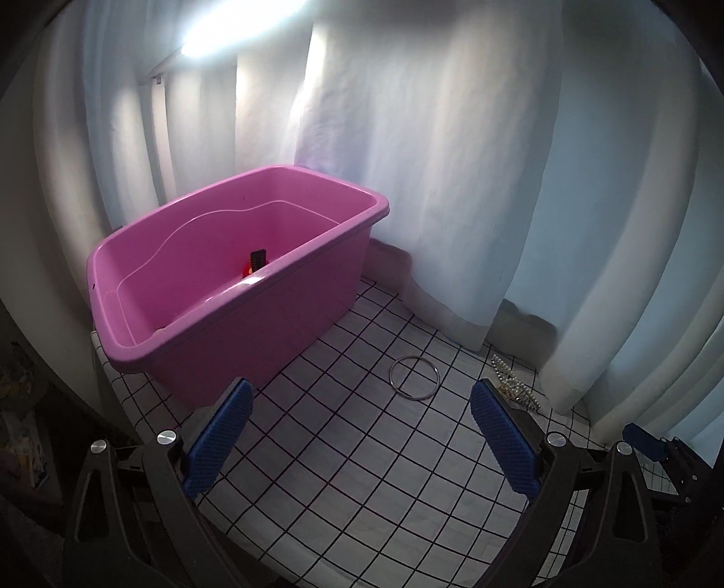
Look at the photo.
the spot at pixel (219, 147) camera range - 18in
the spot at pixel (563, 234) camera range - 11in
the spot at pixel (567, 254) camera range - 12in
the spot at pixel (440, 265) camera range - 14in
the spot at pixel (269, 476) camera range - 10in
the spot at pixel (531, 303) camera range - 14in
